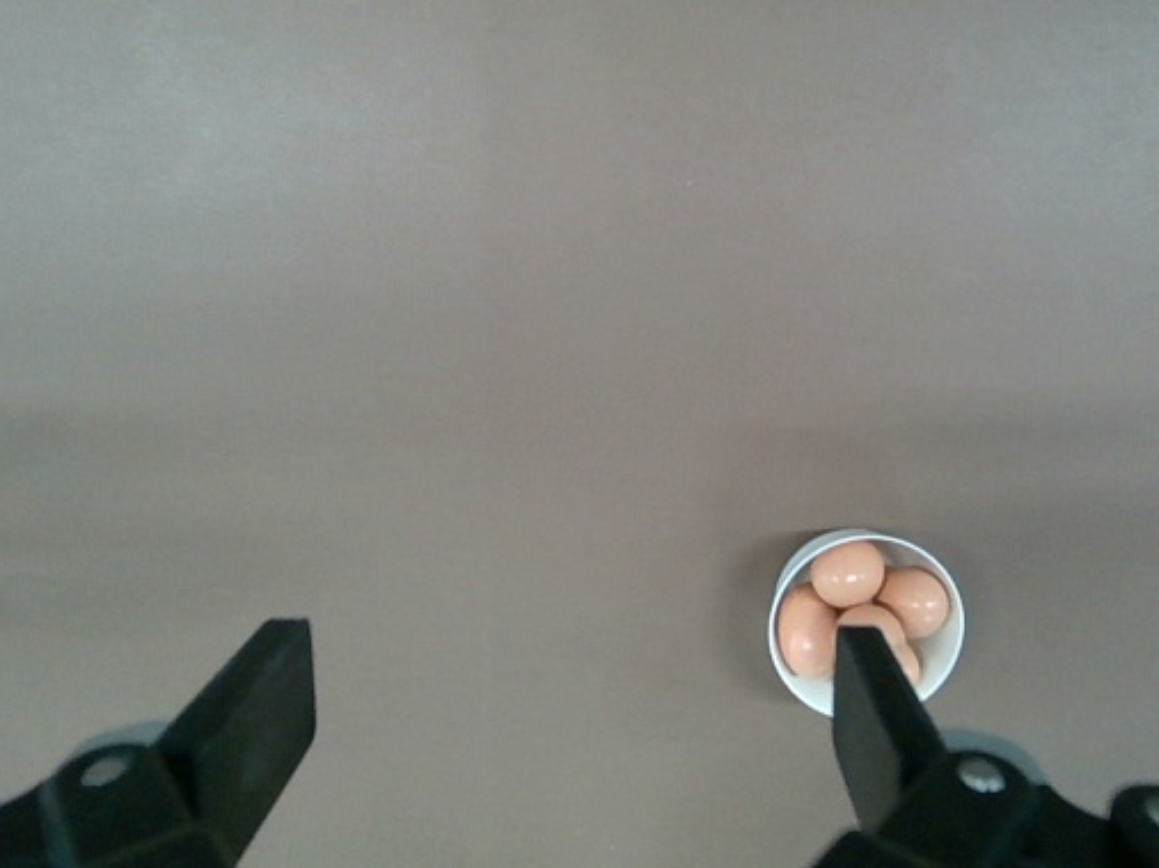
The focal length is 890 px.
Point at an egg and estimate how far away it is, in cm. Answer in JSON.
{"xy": [846, 575], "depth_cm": 51.6}
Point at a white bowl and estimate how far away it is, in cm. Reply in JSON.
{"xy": [937, 651], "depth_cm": 52.8}
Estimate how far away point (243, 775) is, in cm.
12.2
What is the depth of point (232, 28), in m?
0.53
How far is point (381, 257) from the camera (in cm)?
54.6
